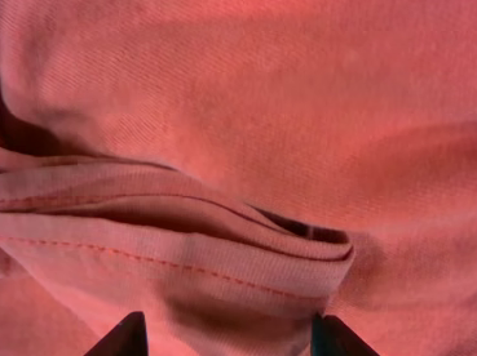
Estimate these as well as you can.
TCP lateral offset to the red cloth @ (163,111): 17 millimeters to the left
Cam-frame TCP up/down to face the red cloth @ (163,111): up
